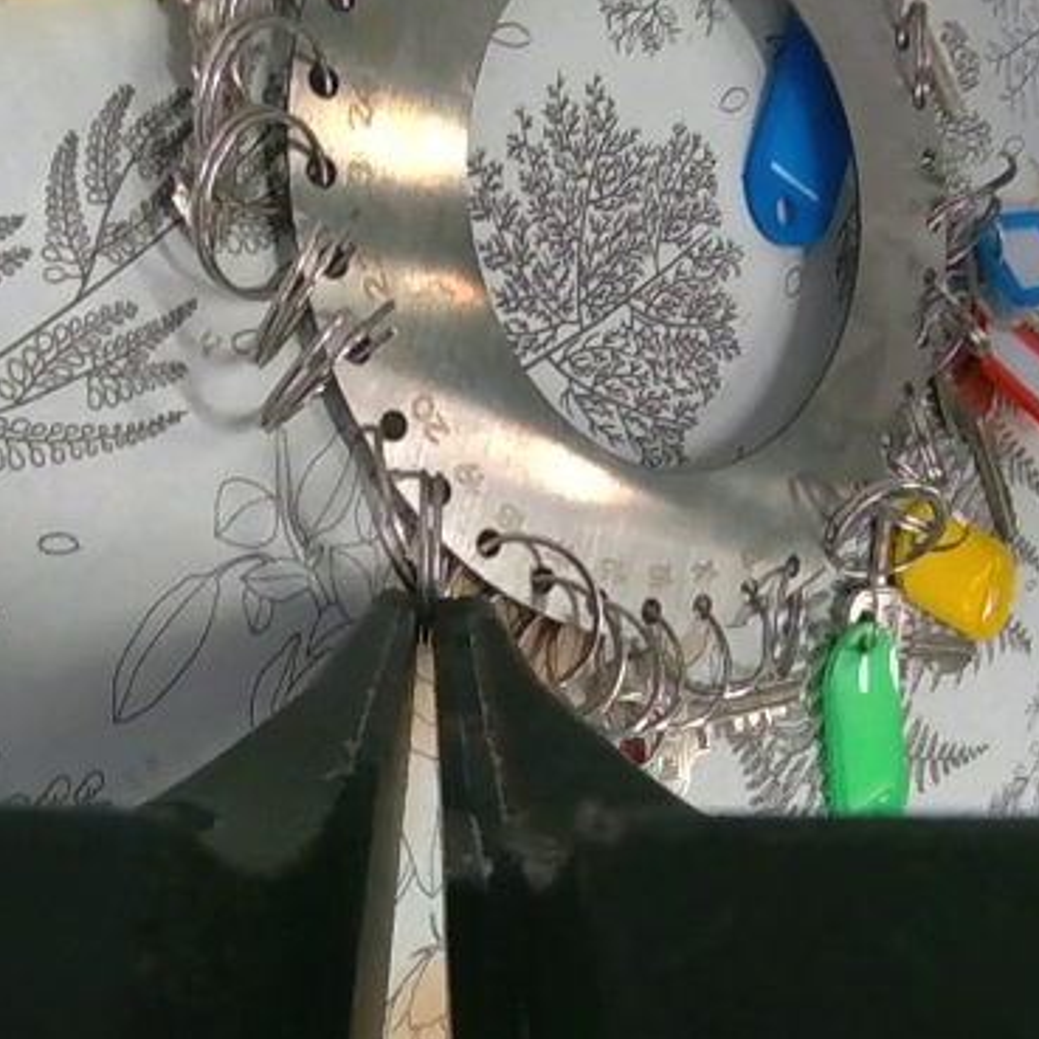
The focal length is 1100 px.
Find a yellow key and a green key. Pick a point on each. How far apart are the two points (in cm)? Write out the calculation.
Yellow key: at (967, 578), depth ≈ 23.1 cm
Green key: at (863, 677), depth ≈ 21.1 cm
Gap across the image ≈ 3.4 cm
Depth gap = 23.1 - 21.1 = 2.0 cm
Total distance = √(gap across the image² + depth gap²) = √(3.4² + 2.0²) = 3.9 cm
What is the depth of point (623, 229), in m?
0.18
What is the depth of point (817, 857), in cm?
3.3
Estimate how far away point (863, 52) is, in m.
0.20
